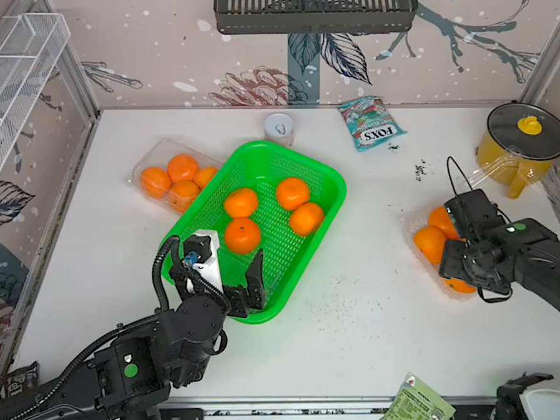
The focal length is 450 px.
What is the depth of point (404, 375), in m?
0.807
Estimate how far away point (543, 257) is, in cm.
55.9
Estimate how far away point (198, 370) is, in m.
0.570
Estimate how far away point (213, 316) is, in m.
0.543
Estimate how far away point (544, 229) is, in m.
0.608
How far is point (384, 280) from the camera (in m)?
0.929
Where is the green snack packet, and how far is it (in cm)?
(414, 416), 75.4 cm
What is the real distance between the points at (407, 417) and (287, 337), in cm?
24.3
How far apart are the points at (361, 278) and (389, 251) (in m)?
0.091
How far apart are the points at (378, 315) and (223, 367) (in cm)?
30.8
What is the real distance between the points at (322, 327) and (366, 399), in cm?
14.1
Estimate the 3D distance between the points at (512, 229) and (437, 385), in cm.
36.1
